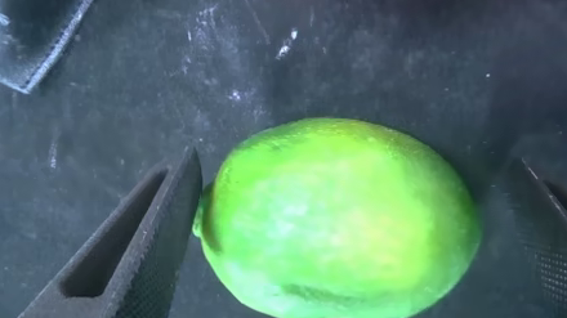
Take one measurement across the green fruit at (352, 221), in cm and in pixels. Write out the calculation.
Physical span ≈ 8.4 cm
Edge pixels: (196, 218), (478, 224)
Apparent span = sqrt((478 - 196)^2 + (224 - 218)^2) = 282 px
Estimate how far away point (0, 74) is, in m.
0.139
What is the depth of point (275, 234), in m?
0.108
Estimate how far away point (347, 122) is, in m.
0.123
